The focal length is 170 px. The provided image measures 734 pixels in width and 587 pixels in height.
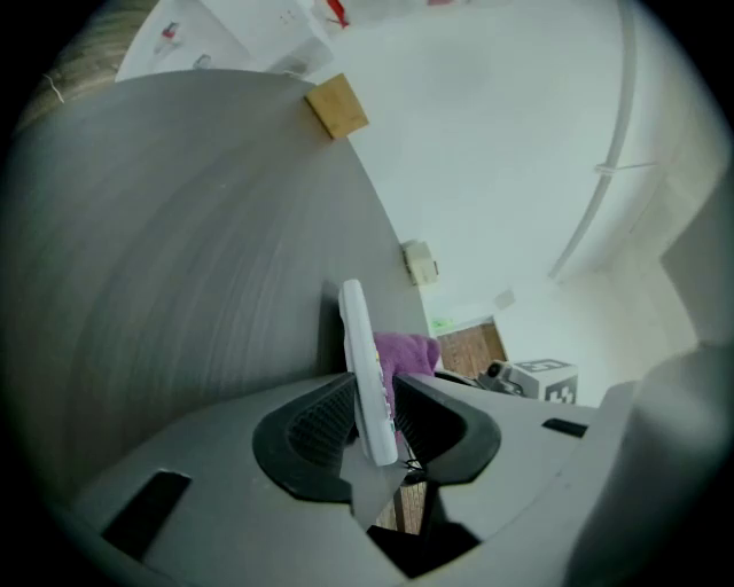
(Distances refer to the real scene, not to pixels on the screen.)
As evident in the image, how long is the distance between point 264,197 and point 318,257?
6.3 centimetres

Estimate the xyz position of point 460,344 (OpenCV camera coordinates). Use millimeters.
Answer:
(1031, 614, 1797)

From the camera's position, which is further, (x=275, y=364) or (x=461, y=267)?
(x=461, y=267)

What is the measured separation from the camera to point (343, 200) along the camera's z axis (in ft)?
0.807

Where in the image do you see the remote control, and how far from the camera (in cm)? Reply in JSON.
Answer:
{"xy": [365, 357], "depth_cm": 10.8}

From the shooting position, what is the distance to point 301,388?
74 millimetres

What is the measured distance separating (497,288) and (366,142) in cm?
159.2

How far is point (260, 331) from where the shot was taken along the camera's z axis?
0.248ft

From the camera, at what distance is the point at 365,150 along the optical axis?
48.5 cm

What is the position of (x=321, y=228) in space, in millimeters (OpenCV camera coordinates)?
(-47, -61, 160)

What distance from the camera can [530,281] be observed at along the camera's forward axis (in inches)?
53.38

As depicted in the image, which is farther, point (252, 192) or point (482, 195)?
point (482, 195)

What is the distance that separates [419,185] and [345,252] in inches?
23.23

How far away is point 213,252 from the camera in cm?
6.1

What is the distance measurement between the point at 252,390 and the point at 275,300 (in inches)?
1.88

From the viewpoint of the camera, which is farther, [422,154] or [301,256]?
[422,154]

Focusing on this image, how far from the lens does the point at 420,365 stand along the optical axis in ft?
0.467

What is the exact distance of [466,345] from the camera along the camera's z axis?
5.813ft
